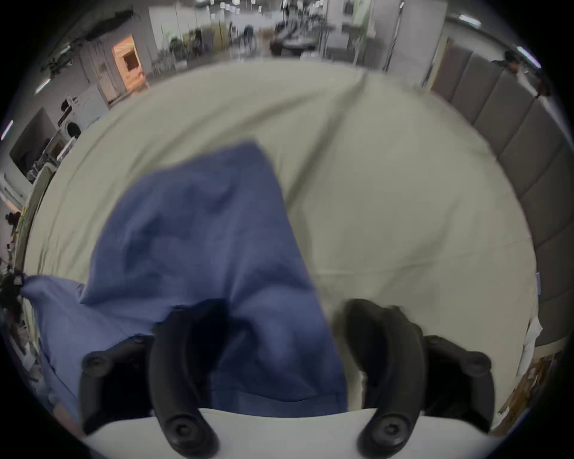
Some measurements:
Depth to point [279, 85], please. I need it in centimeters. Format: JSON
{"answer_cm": 19.5}
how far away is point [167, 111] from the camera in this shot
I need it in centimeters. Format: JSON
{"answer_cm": 17.8}
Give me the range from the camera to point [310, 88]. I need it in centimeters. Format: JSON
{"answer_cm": 19.0}
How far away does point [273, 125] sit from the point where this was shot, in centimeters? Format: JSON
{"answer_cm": 14.5}
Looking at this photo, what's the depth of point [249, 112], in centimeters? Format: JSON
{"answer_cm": 15.7}
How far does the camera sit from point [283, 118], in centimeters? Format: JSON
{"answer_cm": 15.1}
